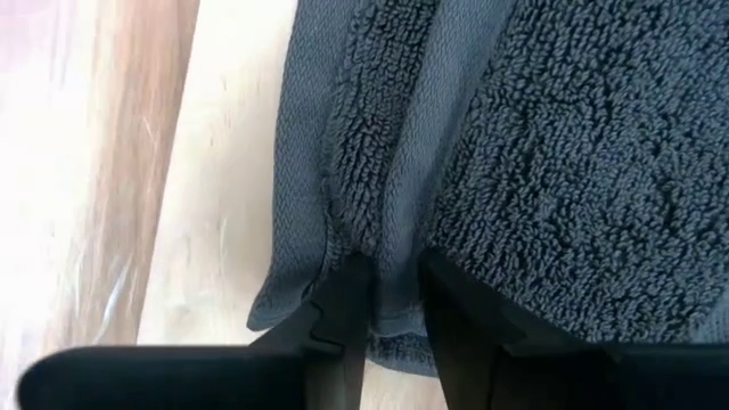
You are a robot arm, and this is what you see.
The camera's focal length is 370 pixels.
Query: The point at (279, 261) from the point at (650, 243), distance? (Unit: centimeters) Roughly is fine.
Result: About 11 centimeters.
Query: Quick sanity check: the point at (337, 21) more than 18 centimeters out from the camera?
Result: Nope.
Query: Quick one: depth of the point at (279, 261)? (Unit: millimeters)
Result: About 109 millimeters.
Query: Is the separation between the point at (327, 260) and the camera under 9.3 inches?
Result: Yep.
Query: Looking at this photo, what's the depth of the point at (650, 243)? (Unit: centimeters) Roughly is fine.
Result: About 11 centimeters.
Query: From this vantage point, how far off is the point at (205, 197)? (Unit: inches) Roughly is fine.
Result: About 4 inches.
